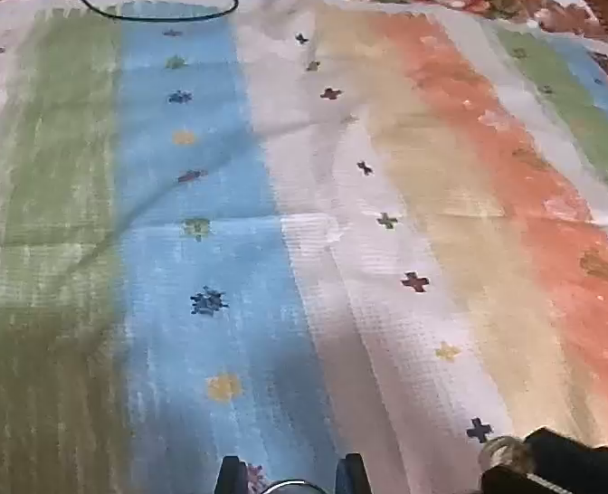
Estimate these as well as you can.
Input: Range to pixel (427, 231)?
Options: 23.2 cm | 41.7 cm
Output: 41.7 cm
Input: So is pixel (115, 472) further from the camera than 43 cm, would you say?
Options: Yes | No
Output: No
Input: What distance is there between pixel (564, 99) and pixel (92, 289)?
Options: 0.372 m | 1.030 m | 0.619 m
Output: 0.619 m
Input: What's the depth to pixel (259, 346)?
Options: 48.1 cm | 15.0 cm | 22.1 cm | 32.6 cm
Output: 32.6 cm
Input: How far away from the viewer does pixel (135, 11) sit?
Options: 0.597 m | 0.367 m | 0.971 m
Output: 0.597 m
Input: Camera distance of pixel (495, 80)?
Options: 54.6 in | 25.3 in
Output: 25.3 in
